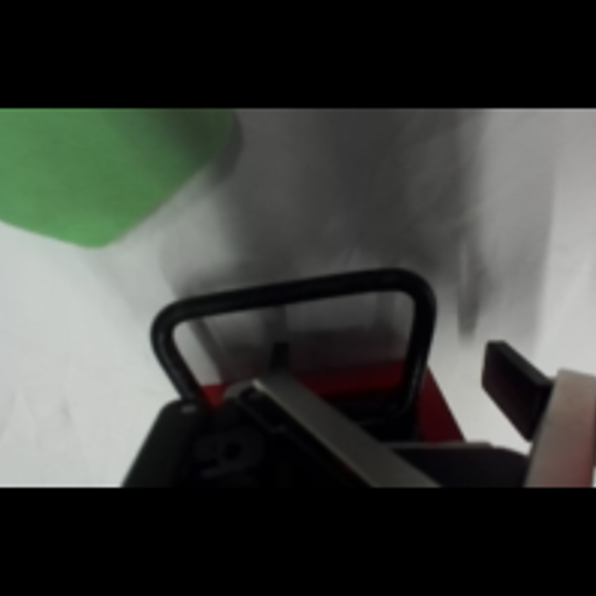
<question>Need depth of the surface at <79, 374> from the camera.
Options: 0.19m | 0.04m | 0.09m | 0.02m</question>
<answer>0.19m</answer>
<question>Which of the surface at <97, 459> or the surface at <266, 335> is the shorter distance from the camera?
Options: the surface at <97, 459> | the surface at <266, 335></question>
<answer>the surface at <266, 335></answer>
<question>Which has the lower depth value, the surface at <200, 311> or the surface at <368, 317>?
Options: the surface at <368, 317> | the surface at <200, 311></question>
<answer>the surface at <200, 311></answer>
